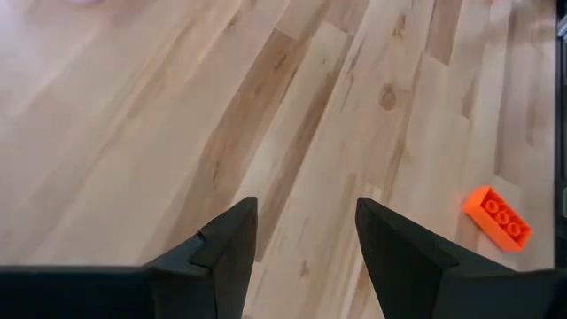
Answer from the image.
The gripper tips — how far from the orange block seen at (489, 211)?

269 mm

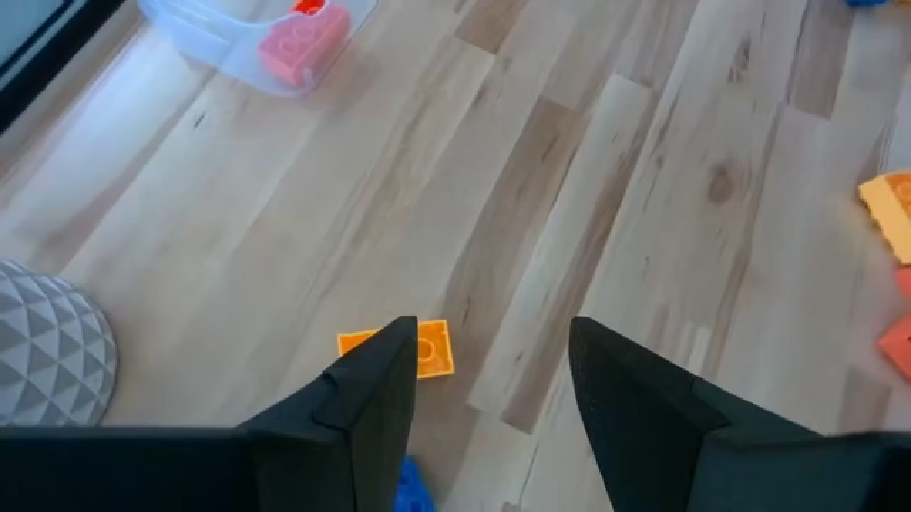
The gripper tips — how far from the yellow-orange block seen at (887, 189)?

375 mm

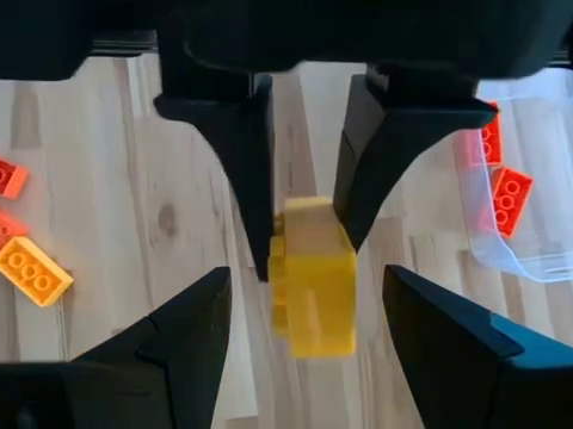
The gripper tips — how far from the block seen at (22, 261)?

355 mm

